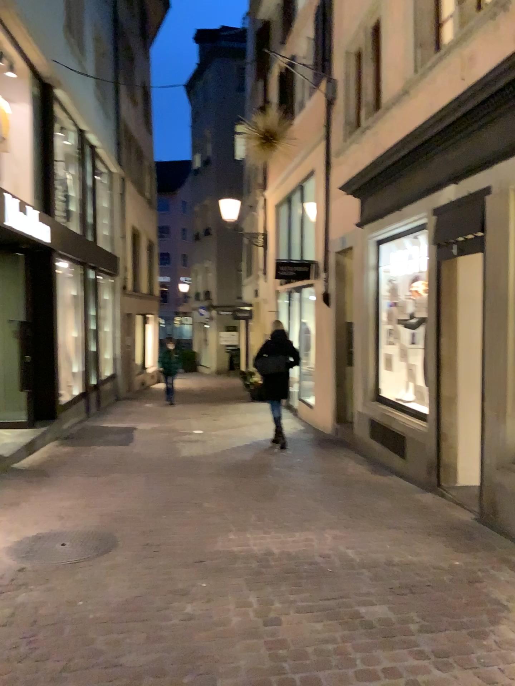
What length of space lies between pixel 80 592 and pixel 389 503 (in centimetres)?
259

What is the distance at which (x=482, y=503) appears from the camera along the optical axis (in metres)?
4.18

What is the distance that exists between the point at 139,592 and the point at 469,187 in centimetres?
363

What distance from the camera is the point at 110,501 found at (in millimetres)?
4898

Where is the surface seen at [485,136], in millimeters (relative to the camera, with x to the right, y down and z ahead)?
(1667, -1448, 4152)

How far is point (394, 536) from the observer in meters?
3.98

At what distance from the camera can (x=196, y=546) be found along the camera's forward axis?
3.88m

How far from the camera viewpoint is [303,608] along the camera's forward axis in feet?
9.71

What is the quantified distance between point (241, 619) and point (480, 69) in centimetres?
388

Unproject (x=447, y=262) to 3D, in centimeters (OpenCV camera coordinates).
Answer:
(157, -60, 469)

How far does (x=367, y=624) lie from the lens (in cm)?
277

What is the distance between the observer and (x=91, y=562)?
3594 millimetres

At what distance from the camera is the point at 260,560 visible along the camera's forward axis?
362 cm

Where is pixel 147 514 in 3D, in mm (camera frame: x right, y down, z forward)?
(-873, 1437, 4574)

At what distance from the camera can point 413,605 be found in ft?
9.67
